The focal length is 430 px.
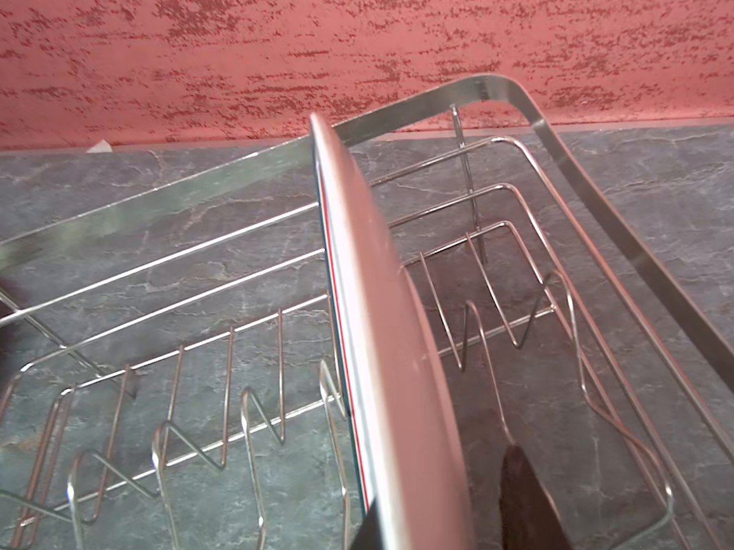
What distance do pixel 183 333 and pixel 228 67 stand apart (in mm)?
221

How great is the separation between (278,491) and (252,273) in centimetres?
14.4

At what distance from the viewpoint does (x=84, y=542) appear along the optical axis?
0.267 meters

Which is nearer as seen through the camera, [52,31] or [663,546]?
[663,546]

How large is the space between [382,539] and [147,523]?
0.765ft

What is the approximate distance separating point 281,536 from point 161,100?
39.4cm

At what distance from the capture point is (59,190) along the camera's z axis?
1.565ft

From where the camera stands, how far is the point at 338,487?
0.766 feet

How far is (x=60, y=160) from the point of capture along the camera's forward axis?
50.9 cm

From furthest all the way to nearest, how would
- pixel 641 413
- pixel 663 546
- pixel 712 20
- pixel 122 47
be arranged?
pixel 122 47 → pixel 712 20 → pixel 641 413 → pixel 663 546

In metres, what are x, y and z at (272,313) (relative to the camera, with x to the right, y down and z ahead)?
(-0.058, 0.022, 0.304)

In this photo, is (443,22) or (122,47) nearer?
(443,22)

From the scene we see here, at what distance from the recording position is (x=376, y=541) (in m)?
0.072

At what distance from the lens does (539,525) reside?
0.069m

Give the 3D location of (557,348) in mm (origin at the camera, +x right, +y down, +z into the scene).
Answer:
(106, 38, 228)

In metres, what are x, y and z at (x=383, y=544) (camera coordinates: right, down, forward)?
(0.003, 0.037, 0.068)

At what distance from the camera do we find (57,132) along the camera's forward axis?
550mm

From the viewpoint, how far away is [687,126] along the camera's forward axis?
274mm

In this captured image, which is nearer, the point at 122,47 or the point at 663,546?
the point at 663,546

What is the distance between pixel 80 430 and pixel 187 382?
0.216 feet

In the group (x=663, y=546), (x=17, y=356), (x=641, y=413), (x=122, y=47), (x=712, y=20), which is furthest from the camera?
(x=122, y=47)

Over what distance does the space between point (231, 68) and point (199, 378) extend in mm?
252

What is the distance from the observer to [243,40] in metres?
0.368
